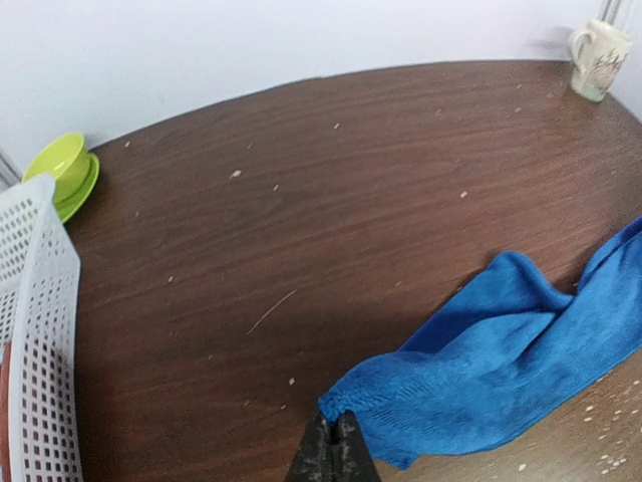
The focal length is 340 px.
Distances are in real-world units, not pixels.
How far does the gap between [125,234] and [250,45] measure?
30.5 centimetres

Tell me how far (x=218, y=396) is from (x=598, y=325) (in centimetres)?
33.4

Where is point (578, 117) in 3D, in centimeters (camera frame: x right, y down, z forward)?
(40.9, -21.9, 42.1)

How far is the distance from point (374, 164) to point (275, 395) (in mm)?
259

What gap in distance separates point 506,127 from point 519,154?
0.06 meters

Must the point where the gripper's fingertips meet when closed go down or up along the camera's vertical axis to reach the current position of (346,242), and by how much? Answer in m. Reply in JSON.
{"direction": "up", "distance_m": 0.061}

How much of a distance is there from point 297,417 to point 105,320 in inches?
8.23

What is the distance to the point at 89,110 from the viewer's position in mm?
390

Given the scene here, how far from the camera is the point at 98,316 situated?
0.917 feet

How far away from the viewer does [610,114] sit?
435 mm

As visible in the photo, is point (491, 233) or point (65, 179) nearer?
point (491, 233)

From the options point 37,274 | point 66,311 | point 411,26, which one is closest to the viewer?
point 37,274

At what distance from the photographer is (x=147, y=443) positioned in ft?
0.71

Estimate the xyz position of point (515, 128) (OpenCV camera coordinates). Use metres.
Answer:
(0.258, -0.171, 0.401)

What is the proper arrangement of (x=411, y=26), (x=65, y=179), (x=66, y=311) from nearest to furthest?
(x=66, y=311) → (x=65, y=179) → (x=411, y=26)

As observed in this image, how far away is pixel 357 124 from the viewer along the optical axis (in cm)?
40.8

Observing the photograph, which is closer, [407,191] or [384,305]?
[384,305]

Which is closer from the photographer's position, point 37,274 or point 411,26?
point 37,274

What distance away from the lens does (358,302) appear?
10.96 inches

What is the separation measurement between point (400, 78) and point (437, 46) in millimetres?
107

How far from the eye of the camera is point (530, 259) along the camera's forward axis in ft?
0.95

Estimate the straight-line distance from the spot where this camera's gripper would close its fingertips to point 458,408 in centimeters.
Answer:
16.2

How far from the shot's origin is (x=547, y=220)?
1.033 ft

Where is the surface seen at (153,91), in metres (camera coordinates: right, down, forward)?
(-0.257, -0.233, 0.412)

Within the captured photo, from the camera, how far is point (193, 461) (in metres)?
0.21

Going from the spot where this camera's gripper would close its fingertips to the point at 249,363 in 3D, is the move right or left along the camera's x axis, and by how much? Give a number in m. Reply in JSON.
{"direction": "left", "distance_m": 0.065}

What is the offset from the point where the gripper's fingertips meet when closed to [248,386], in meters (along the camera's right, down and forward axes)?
(-0.064, 0.052, 0.151)
